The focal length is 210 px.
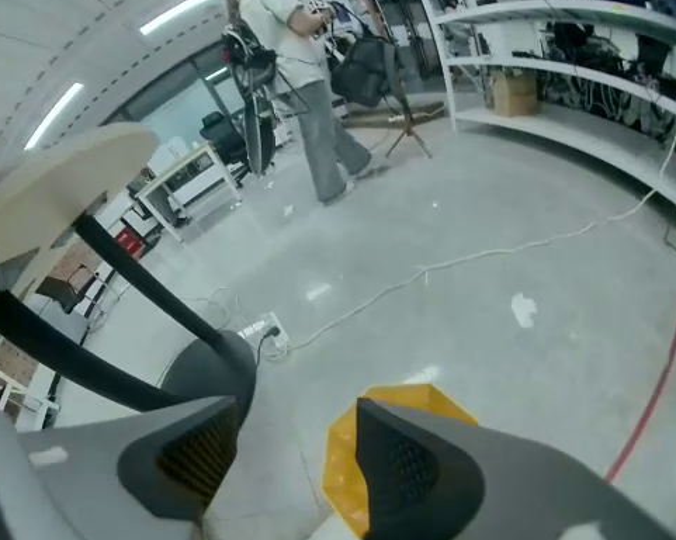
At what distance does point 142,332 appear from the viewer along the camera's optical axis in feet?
3.501

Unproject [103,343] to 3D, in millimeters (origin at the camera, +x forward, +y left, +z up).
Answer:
(1178, 2160, -630)

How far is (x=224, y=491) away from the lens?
37.3 cm

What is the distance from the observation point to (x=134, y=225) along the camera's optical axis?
133.65 inches

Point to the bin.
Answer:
[340, 473]

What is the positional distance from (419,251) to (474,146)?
129.6 cm

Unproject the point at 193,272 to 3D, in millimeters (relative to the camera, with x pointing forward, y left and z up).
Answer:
(1412, 1106, 9)

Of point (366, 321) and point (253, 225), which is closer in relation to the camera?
point (366, 321)

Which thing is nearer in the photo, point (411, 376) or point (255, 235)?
point (411, 376)

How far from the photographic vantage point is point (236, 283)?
1.090 metres

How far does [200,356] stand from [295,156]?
9.785ft

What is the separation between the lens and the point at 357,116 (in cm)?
326.9

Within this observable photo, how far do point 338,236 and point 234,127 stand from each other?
2.952 meters

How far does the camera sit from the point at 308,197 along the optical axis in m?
1.613

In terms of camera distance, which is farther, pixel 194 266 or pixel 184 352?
pixel 194 266

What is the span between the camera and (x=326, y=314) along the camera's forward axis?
0.763 metres

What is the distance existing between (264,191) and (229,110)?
322.4cm

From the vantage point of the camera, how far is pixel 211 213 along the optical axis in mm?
2476
